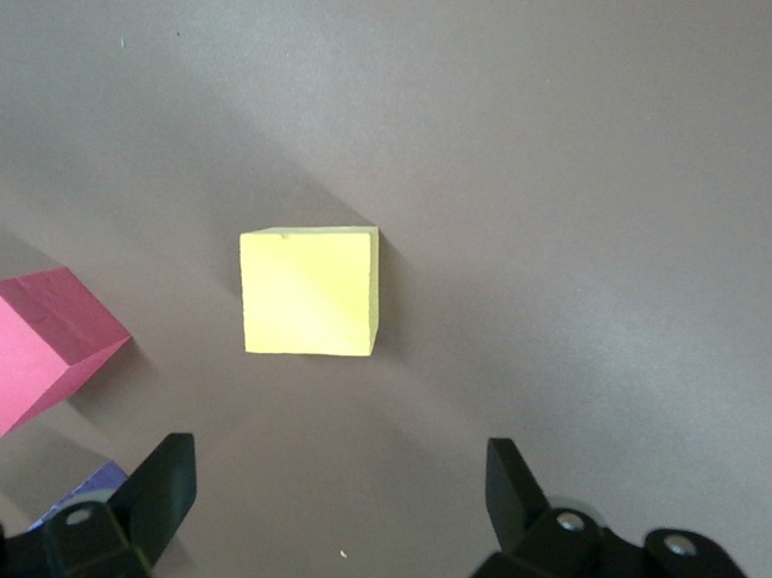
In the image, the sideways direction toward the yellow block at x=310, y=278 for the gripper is left.
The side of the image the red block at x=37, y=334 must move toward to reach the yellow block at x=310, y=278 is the right.
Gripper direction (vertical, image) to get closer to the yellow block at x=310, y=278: up.
